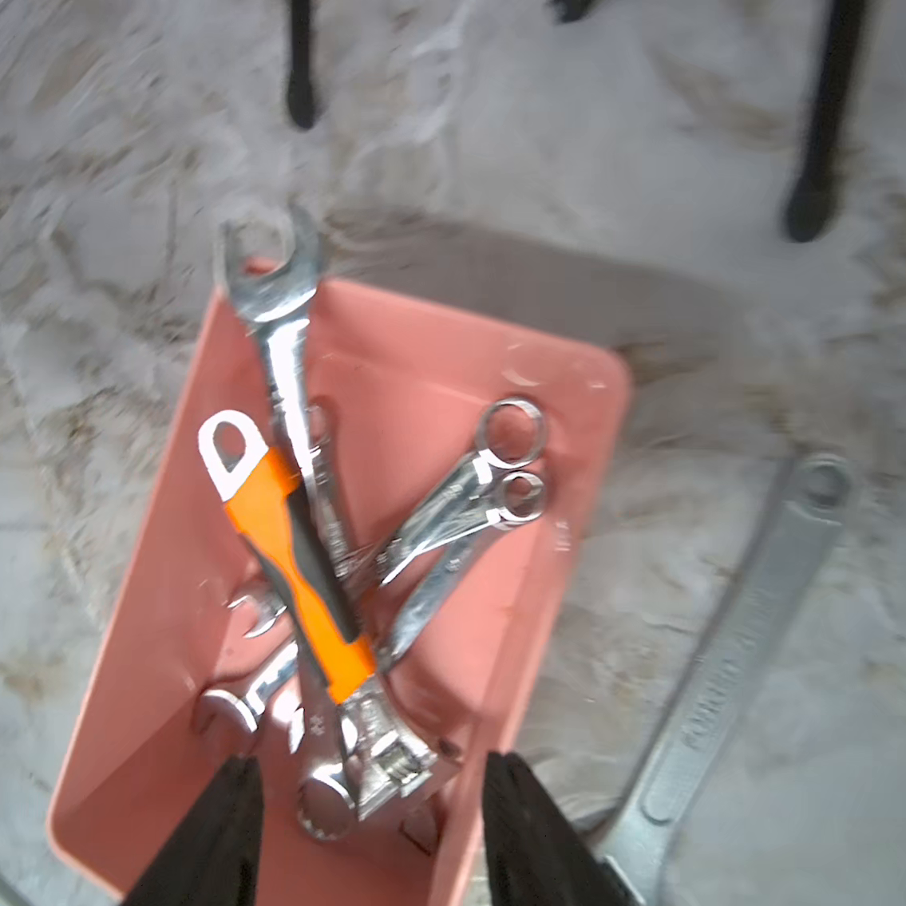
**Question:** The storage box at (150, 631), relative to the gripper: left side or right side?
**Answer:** Left.

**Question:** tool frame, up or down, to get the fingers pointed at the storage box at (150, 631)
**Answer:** Down.

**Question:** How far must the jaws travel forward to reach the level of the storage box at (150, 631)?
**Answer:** Roughly 115 millimetres.

